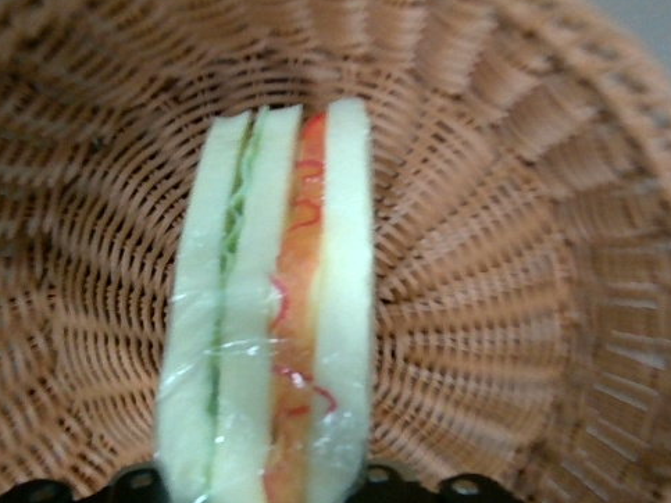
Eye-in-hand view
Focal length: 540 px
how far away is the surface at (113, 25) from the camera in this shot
17.0 centimetres

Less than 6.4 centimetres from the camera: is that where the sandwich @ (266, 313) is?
nope

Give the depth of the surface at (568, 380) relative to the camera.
21.5 centimetres

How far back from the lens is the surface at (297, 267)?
13.6 centimetres

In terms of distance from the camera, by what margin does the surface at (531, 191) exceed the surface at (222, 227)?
5.5 centimetres

